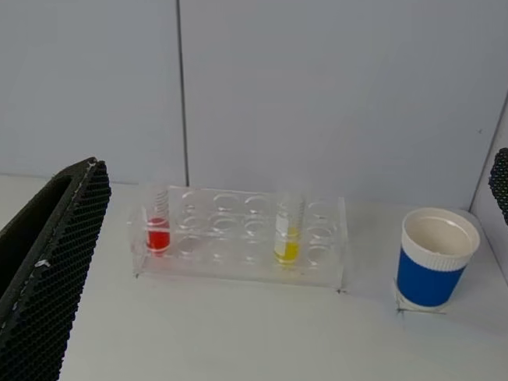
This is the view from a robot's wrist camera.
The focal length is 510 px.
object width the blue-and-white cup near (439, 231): 6.5cm
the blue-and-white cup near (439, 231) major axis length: 10.6cm
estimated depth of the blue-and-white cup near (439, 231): 53.7cm
